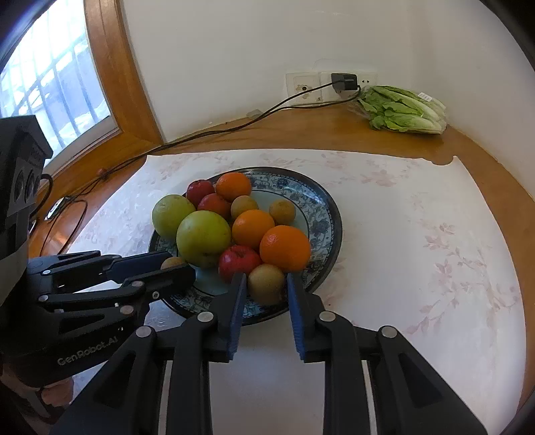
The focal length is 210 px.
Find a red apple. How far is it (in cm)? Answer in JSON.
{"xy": [238, 261], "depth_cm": 13.5}
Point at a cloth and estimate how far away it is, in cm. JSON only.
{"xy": [418, 254], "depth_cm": 14.2}
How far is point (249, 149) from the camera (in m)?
0.323
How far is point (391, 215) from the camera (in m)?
0.177
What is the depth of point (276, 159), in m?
0.285
